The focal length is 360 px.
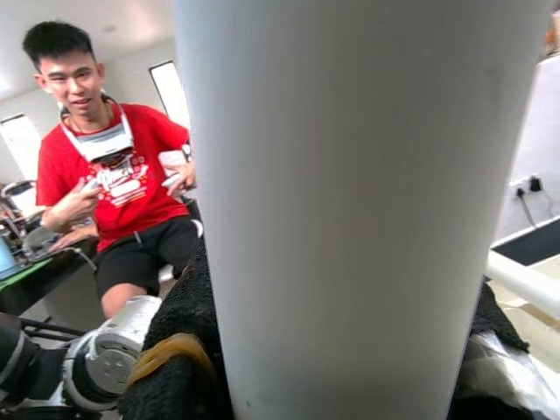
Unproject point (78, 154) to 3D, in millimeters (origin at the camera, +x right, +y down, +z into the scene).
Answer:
(-578, -145, 1008)

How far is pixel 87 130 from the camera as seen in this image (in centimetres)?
100.4

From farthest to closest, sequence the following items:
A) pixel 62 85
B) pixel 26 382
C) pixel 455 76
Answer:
pixel 62 85 > pixel 26 382 > pixel 455 76

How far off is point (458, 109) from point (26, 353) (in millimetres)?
358

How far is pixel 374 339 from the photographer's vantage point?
2.28 inches

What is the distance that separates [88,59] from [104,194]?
0.370 m

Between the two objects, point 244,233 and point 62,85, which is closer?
point 244,233

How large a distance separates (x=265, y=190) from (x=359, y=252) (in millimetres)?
17

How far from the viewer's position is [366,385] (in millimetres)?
62

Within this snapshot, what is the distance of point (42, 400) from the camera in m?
0.276

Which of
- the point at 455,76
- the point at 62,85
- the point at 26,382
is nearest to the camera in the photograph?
the point at 455,76

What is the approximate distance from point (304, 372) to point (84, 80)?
1.107 m

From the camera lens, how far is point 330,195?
2.01 inches

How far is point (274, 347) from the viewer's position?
0.201ft

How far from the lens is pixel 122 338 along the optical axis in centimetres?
27.9

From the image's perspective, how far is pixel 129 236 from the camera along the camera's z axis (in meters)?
1.062

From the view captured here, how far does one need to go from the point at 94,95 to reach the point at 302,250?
110.0 cm

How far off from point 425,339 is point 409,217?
0.023 meters

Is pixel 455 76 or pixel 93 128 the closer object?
pixel 455 76

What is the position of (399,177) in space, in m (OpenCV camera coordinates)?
(0.017, -0.004, 0.050)

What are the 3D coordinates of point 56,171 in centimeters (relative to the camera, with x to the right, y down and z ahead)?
(-63.6, -9.4, 100.1)

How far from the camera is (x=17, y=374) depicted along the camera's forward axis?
279 millimetres

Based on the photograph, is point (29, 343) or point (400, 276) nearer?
point (400, 276)
